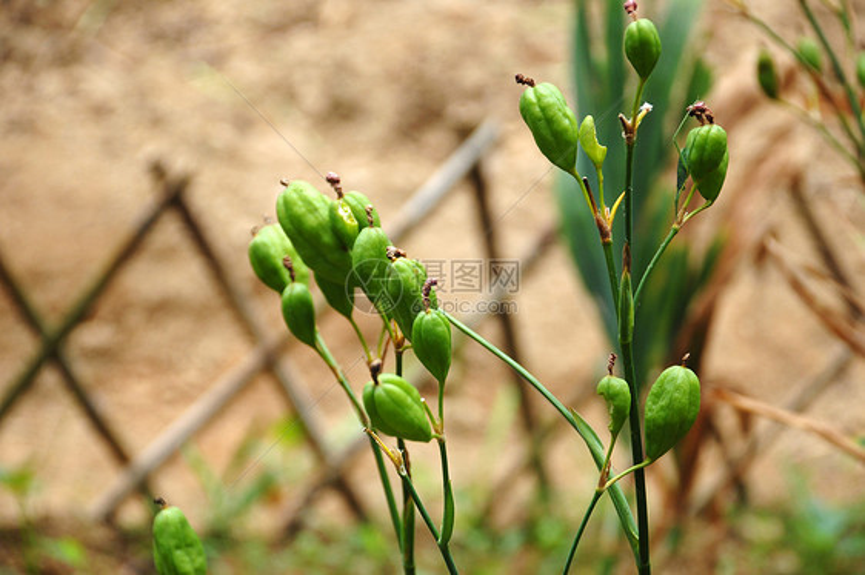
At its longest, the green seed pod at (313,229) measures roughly 1.1 in.
